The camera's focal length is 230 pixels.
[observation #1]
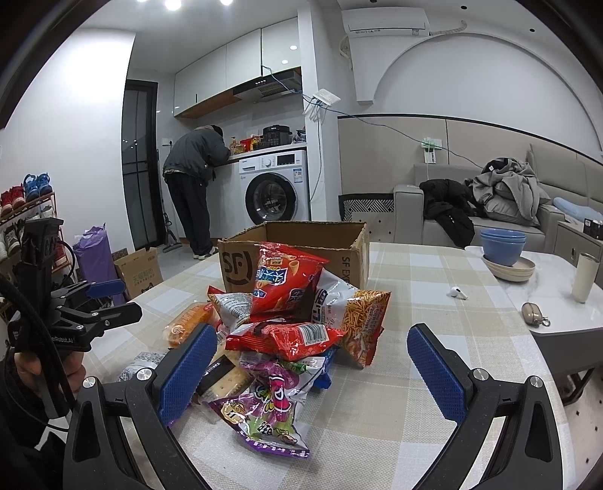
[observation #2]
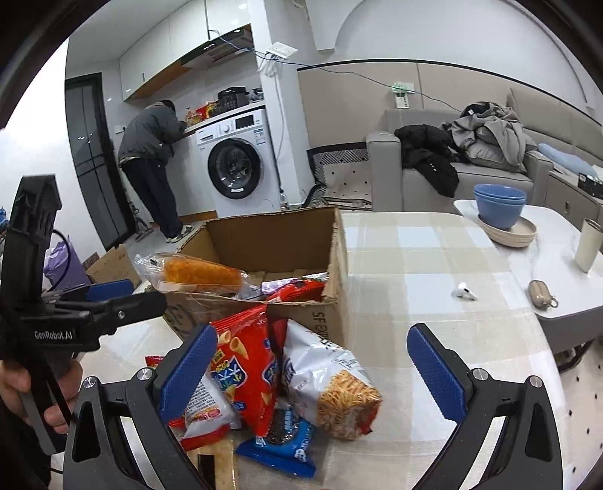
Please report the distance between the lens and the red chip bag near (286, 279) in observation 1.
Approximately 9.8 inches.
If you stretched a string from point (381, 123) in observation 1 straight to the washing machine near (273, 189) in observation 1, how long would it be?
Around 65.1 inches.
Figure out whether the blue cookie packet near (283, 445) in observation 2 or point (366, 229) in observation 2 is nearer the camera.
The blue cookie packet near (283, 445) in observation 2 is nearer the lens.
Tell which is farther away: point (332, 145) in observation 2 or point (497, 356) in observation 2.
Point (332, 145) in observation 2 is farther.
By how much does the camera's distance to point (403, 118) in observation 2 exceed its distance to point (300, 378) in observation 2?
Just about 73.1 inches.
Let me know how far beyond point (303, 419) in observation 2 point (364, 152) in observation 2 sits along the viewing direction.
89.8 inches more distance.
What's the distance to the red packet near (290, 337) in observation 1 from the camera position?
Depth: 7.5 inches.
